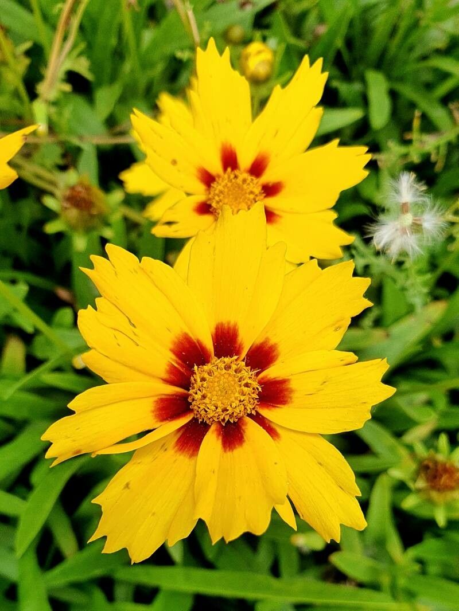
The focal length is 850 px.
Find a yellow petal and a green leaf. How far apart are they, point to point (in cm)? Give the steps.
Yellow petal: at (236, 278), depth ≈ 12.6 cm
Green leaf: at (43, 501), depth ≈ 14.8 cm
Offset in the image plane ≈ 5.0 cm
Depth offset = 14.8 - 12.6 = 2.2 cm
Total distance = √(offset in the image plane² + depth offset²) = √(5.0² + 2.2²) = 5.5 cm
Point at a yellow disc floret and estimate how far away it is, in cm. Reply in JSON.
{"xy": [223, 390], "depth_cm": 12.9}
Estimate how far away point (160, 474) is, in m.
0.124
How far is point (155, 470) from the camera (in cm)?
12.4
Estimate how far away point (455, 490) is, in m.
0.155
